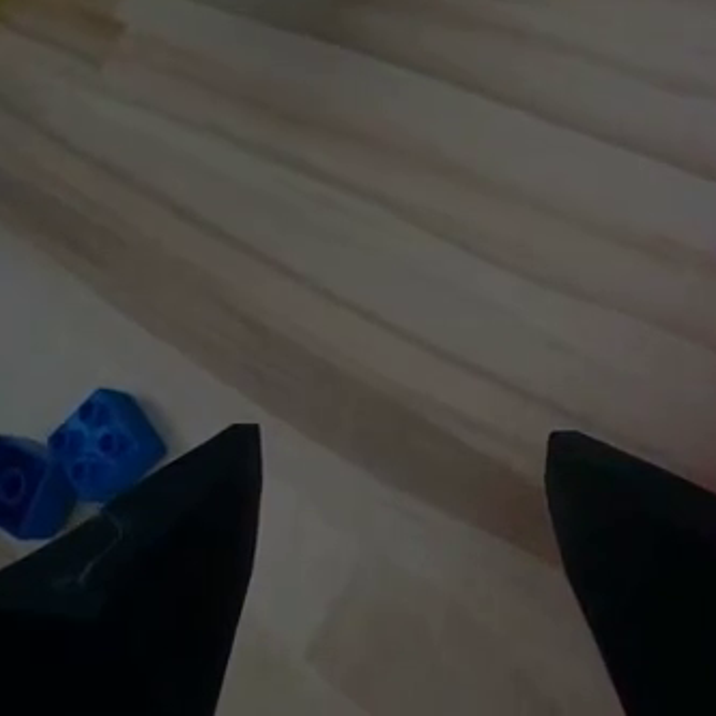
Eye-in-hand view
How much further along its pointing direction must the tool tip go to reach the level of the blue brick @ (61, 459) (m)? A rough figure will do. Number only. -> 0.14
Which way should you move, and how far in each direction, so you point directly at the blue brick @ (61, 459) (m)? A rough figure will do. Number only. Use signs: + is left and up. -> 0.12, -0.09
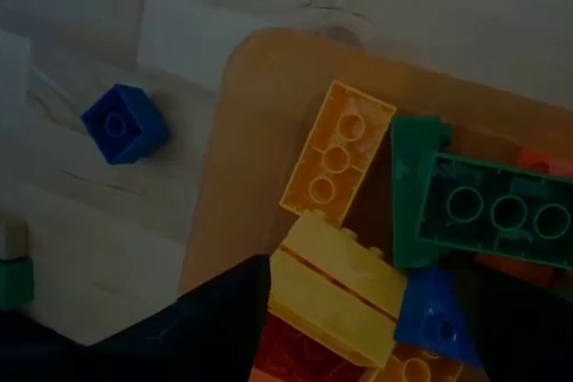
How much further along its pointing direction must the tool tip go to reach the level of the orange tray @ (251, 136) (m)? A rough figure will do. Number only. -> 0.11
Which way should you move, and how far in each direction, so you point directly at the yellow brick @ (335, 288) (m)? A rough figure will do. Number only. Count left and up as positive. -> 0.01, -0.03
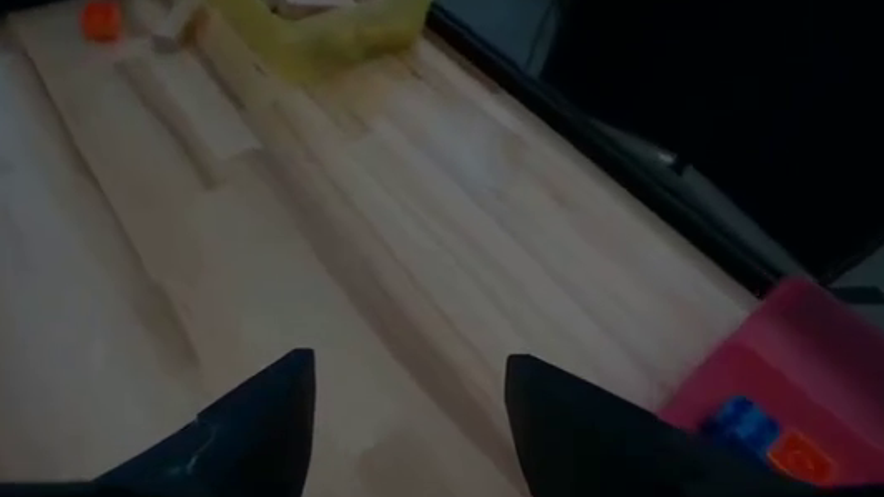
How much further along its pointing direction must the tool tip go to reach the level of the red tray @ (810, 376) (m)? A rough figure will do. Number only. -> 0.23
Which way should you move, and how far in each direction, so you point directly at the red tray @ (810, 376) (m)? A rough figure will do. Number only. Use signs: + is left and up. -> -0.30, -0.14
